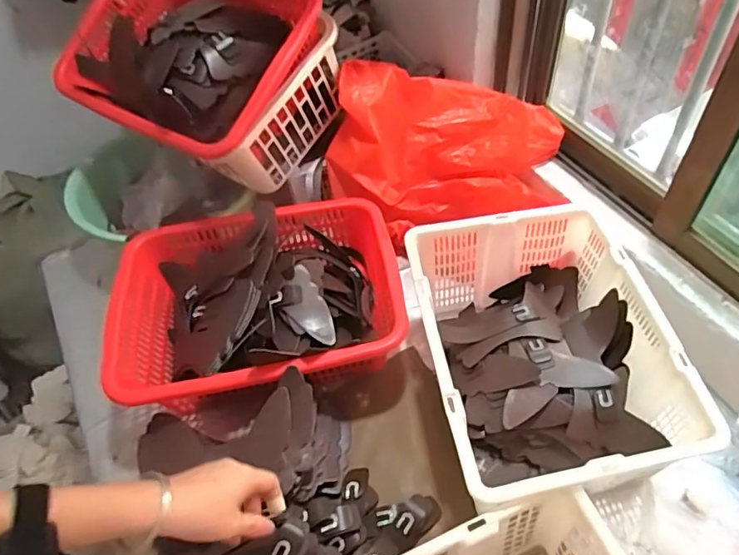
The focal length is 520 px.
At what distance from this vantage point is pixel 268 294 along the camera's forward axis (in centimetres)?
74.2

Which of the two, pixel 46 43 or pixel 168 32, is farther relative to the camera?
pixel 46 43

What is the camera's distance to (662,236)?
0.749m

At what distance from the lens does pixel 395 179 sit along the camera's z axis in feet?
3.000

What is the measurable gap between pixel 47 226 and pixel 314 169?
0.976 metres

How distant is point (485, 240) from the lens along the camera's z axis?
0.757 metres

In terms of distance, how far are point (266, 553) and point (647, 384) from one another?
1.654ft

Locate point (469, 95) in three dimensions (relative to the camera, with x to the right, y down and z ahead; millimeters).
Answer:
(169, -304, 867)

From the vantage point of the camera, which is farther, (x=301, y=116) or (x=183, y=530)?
(x=301, y=116)

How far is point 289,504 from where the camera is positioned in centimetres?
64.0

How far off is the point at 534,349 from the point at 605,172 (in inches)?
14.76

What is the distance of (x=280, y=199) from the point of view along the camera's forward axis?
941 mm

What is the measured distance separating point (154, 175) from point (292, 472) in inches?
23.96

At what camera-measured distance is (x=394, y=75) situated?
88.2 centimetres

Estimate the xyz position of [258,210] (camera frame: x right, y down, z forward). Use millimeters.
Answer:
(-167, -102, 852)

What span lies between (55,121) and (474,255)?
1.653 metres

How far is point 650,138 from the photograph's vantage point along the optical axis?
4.578ft

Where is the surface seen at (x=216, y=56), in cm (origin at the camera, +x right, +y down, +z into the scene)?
(-22.4, -33.1, 84.4)

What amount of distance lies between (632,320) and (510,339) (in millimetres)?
166

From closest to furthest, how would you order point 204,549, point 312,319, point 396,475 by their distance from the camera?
point 204,549, point 396,475, point 312,319

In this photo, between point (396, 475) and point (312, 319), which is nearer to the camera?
point (396, 475)

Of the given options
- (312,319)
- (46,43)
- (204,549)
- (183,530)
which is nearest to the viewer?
(183,530)

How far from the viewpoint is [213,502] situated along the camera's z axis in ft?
1.579
